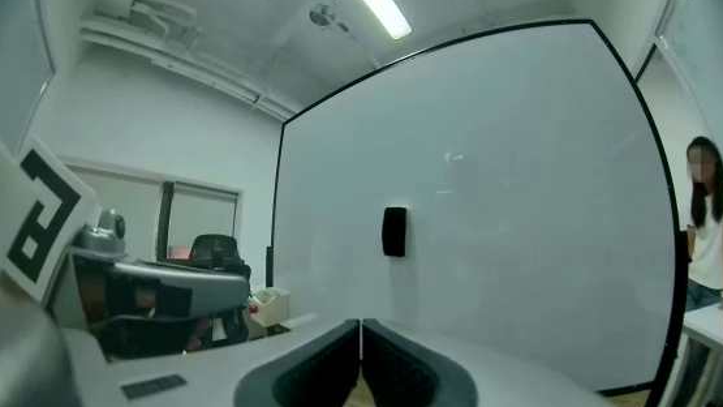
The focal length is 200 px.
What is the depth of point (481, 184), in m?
0.360
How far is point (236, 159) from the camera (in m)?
2.084
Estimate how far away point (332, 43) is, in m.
1.951
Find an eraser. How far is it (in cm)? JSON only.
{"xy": [395, 231], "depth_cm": 42.9}
